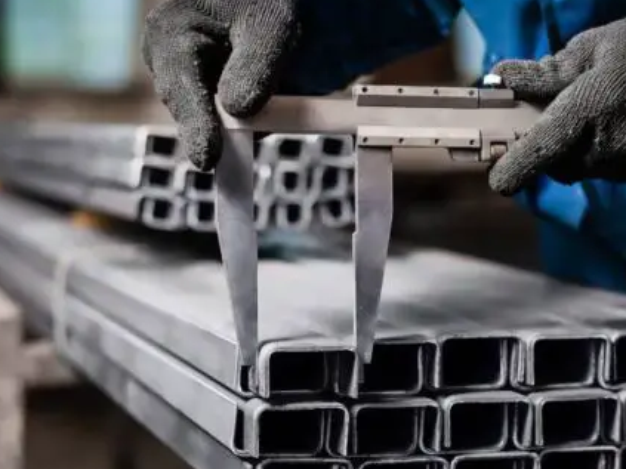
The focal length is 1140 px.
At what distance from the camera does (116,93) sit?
5.24m

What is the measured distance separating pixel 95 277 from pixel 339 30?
1.18 feet

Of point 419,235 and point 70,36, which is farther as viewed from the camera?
point 70,36

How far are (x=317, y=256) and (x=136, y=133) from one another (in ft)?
0.85

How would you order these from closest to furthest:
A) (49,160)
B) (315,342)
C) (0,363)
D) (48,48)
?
(315,342) → (0,363) → (49,160) → (48,48)

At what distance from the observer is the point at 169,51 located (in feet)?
3.01

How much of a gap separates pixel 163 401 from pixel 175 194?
32cm

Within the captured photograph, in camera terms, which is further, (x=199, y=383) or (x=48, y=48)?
(x=48, y=48)

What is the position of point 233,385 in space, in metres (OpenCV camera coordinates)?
(-0.06, 0.10, 0.79)

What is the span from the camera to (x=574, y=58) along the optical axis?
2.64 ft

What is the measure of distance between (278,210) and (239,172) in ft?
1.55

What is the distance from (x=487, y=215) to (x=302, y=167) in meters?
1.96

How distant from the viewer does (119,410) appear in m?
1.42

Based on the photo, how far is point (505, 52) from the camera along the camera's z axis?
4.05 feet

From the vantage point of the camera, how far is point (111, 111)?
519 cm

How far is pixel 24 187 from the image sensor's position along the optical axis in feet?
6.85

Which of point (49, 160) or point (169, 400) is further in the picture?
point (49, 160)

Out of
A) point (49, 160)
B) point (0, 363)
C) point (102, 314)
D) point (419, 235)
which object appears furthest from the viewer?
point (419, 235)

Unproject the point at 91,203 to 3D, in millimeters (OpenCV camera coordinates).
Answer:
(-285, -40, 1477)

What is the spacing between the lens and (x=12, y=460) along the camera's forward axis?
1.38 m

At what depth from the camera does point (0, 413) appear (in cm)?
140

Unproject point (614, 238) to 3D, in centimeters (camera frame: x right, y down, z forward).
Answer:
(31, 0, 119)

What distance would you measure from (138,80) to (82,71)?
0.26 m
